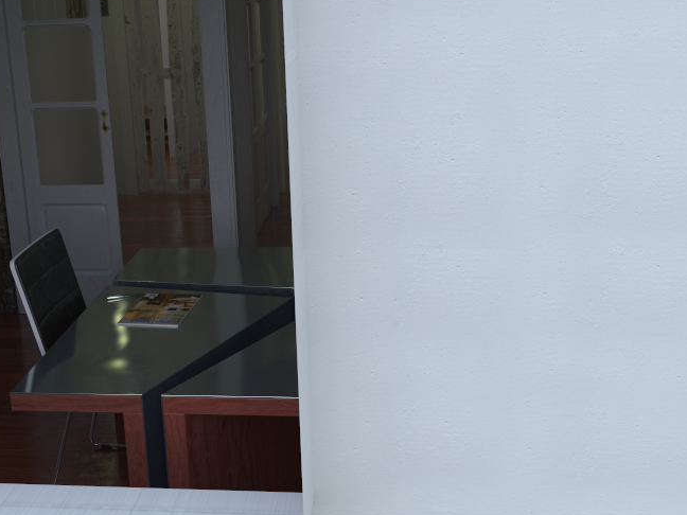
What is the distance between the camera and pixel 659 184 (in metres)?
1.88

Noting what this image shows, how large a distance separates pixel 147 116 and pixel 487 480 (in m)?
8.94

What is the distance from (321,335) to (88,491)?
26.2 inches

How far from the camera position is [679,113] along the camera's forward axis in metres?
1.84

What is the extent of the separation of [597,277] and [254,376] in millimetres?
1184

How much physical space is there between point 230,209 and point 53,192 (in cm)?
97

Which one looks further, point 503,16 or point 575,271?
point 575,271

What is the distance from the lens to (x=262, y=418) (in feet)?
9.93

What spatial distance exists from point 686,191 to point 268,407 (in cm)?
130

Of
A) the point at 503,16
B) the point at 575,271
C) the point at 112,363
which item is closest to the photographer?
the point at 503,16

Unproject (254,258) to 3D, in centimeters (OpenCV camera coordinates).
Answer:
(-37, 0, 389)

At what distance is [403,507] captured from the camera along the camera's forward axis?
213cm

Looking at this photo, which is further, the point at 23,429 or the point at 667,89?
the point at 23,429

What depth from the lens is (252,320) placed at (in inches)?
127

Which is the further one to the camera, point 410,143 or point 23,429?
point 23,429

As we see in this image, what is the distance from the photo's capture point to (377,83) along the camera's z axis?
185cm

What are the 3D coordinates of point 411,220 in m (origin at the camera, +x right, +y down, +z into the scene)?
(0.14, -0.08, 1.93)

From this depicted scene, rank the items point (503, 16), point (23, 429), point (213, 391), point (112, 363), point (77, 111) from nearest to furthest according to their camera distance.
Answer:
point (503, 16) < point (213, 391) < point (112, 363) < point (23, 429) < point (77, 111)

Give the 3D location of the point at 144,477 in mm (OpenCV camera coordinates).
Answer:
(-584, 644, 2759)

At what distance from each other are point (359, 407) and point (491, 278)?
40 cm

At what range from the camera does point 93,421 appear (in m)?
3.68

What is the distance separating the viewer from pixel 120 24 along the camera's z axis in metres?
7.45

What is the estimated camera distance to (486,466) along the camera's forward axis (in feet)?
6.85
